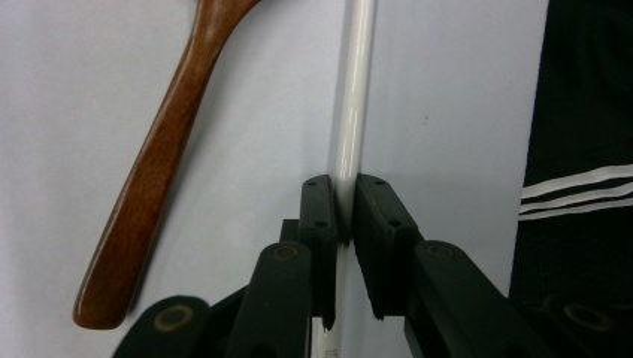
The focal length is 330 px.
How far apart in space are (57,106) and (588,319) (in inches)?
5.73

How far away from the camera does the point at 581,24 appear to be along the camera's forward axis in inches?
5.57

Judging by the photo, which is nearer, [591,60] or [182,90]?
[182,90]

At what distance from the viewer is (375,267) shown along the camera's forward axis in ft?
0.251

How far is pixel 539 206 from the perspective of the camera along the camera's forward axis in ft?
0.574

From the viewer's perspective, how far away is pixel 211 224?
11.1 centimetres

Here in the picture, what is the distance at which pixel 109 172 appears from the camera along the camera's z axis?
0.107 meters

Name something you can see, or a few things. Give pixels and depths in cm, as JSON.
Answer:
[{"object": "thin white chopstick", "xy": [351, 112], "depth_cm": 10.5}, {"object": "dark striped sleeve", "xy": [575, 185], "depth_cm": 16.6}, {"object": "brown wooden spoon", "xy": [157, 172], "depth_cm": 10.1}]

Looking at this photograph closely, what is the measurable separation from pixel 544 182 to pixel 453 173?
0.089 metres

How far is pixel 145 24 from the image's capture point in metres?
0.100

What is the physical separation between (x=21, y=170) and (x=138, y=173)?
4.3cm

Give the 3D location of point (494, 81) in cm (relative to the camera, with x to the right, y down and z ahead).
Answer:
(5.7, -3.2, 10.4)

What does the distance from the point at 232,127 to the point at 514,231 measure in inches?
4.05

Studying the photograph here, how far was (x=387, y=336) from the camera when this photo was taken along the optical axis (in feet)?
0.387

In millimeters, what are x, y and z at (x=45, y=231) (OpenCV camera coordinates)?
(-93, 18, 111)

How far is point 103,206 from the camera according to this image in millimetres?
109

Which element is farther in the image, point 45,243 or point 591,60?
point 591,60

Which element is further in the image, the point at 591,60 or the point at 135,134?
the point at 591,60
